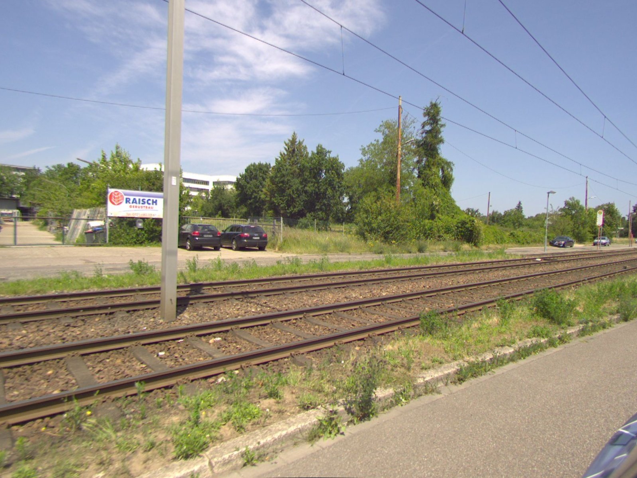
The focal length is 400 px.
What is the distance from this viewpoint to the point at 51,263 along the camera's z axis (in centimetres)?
1385

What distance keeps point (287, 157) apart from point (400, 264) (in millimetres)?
56683

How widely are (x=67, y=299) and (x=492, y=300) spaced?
8615 mm

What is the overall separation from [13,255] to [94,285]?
30.2ft

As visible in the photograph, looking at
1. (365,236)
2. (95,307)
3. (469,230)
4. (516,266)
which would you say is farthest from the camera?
(469,230)

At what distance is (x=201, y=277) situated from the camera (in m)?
10.5

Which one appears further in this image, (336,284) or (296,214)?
(296,214)

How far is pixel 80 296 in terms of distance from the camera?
7.68 meters

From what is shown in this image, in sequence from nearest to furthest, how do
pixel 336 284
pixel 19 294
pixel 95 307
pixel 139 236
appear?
pixel 95 307 → pixel 19 294 → pixel 336 284 → pixel 139 236

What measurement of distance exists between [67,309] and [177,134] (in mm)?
3211

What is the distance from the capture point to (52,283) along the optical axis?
8.65m

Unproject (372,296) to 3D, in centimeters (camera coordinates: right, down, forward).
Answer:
(124, 127, 909)

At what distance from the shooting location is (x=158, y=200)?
23.6 m

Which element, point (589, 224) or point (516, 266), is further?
point (589, 224)

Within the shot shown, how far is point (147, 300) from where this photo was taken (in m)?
7.09

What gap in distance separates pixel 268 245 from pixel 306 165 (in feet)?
145

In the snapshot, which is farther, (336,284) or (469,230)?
(469,230)

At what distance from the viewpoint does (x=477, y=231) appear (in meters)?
36.4

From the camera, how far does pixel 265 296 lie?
845 cm

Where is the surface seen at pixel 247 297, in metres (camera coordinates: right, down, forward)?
(-1.50, 1.19, 8.35)

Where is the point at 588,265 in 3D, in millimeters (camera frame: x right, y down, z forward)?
(13868, 1283, 20490)

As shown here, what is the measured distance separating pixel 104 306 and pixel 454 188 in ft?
159

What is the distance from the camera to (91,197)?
34456 mm
